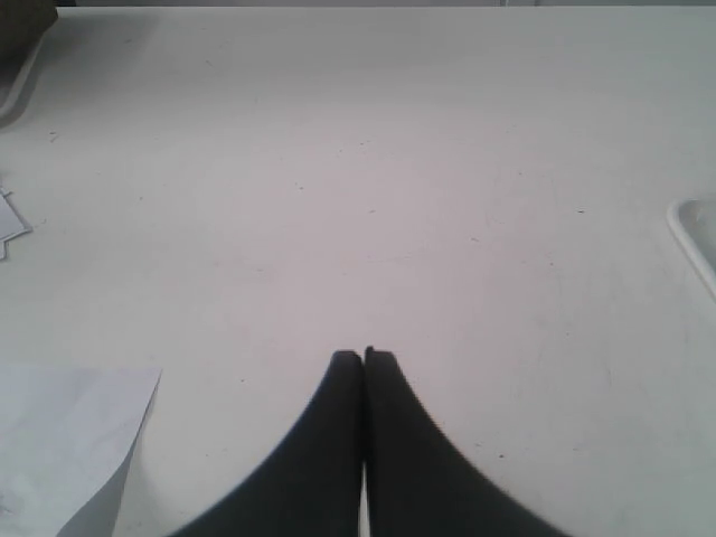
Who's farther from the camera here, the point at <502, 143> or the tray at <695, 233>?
point at <502, 143>
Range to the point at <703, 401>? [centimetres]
26.6
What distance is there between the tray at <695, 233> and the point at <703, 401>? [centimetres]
13.0
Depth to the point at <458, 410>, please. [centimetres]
26.3
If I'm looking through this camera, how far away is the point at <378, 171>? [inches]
16.1
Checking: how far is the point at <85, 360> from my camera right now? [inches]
11.3
